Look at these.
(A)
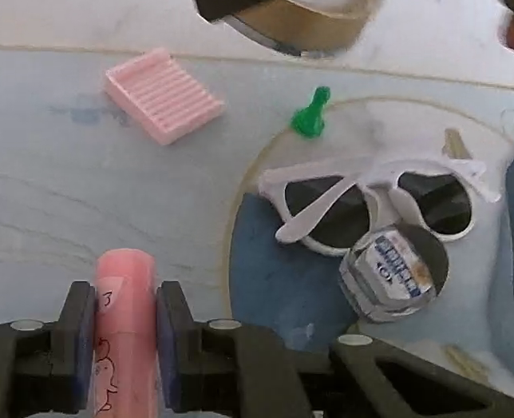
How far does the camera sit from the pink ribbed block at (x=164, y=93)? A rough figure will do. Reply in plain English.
The range from the camera to the pink ribbed block at (x=164, y=93) is 26 centimeters.
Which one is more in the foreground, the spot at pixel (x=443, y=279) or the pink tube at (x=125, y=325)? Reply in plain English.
In this photo, of the spot at pixel (x=443, y=279) and the pink tube at (x=125, y=325), the one closer to the camera is the pink tube at (x=125, y=325).
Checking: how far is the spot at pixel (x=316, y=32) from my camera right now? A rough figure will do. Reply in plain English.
The distance between the lens and the spot at pixel (x=316, y=32) is 21 centimeters.
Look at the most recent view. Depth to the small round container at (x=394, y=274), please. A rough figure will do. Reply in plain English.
Measured from the camera, the small round container at (x=394, y=274) is 23 centimeters away.
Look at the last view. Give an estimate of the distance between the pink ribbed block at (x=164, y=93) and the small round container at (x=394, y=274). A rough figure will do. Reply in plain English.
The pink ribbed block at (x=164, y=93) and the small round container at (x=394, y=274) sit about 13 centimeters from each other.
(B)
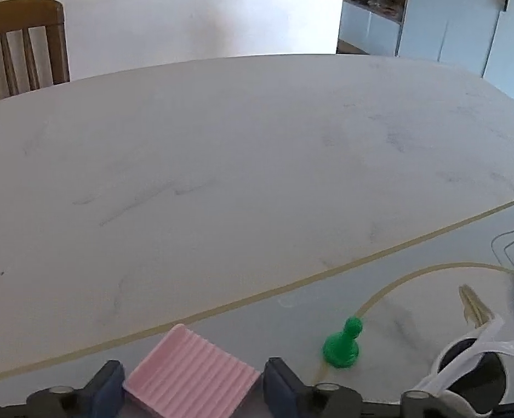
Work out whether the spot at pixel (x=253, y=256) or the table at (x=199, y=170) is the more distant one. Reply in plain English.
Depth comparison of the spot at pixel (x=253, y=256) and the table at (x=199, y=170): the farther is the table at (x=199, y=170).
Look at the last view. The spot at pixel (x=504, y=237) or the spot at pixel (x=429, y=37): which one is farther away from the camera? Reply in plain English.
Between the spot at pixel (x=504, y=237) and the spot at pixel (x=429, y=37), the more distant from the lens is the spot at pixel (x=429, y=37).
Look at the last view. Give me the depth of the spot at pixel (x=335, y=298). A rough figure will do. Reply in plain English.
The camera sees the spot at pixel (x=335, y=298) at a depth of 20 centimeters.
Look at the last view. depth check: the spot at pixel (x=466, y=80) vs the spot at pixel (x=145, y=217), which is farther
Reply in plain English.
Looking at the spot at pixel (x=466, y=80) and the spot at pixel (x=145, y=217), the one further back is the spot at pixel (x=466, y=80).
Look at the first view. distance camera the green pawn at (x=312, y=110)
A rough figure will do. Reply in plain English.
Relative to the camera, the green pawn at (x=312, y=110) sits at a depth of 28 centimeters.
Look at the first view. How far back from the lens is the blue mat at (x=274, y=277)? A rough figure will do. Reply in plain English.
Measured from the camera, the blue mat at (x=274, y=277) is 23 centimeters away.
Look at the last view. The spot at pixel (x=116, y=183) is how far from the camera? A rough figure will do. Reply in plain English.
From where the picture was taken, the spot at pixel (x=116, y=183) is about 25 centimeters away.
